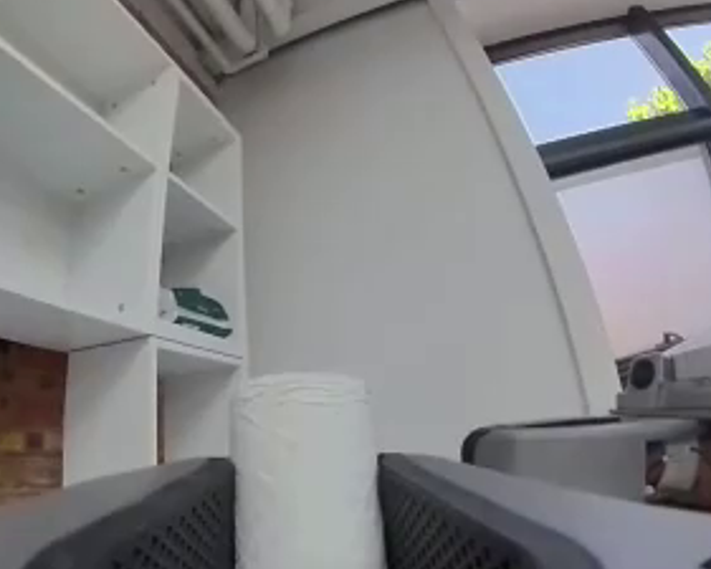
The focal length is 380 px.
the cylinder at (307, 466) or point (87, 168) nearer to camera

cylinder at (307, 466)

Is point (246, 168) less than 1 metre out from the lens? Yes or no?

no

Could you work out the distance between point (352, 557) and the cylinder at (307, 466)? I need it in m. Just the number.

0.029

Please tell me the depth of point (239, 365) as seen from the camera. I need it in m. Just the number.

0.805

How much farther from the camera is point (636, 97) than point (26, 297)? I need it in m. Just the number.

1.093

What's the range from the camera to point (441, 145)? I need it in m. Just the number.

1.241

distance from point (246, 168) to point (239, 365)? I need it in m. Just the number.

0.948

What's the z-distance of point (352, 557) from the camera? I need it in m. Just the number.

0.094

